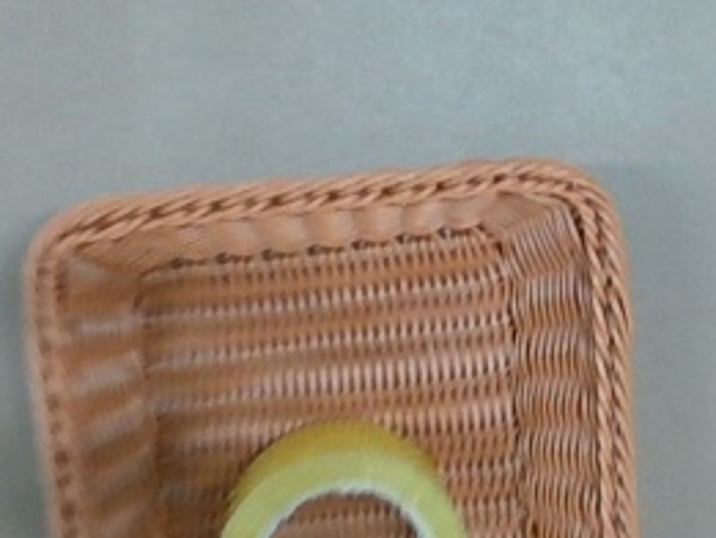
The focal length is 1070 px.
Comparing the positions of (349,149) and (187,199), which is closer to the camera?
(187,199)

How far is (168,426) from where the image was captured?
49.9 cm

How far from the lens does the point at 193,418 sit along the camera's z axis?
0.50 m

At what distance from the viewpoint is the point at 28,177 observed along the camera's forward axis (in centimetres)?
48.4

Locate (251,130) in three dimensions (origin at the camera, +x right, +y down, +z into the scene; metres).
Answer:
(-0.049, -0.063, 0.486)

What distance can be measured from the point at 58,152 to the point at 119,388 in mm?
110

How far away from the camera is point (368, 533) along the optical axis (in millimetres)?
512

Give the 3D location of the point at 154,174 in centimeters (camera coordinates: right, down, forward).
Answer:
(-9.2, -4.3, 48.6)

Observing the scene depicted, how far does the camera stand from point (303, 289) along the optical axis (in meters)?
0.49

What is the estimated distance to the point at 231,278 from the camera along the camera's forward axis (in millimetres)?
491

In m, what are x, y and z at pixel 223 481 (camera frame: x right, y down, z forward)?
(-0.063, 0.100, 0.504)

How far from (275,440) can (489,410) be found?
10.2cm

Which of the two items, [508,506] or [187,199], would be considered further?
[508,506]

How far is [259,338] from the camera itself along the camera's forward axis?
49.6 centimetres

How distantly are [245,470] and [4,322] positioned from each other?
0.427 ft

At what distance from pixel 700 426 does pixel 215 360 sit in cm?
23.5

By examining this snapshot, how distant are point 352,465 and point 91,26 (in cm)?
22.7

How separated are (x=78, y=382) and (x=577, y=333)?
0.698 ft

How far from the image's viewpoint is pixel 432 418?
19.82 inches

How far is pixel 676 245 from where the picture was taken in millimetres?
499
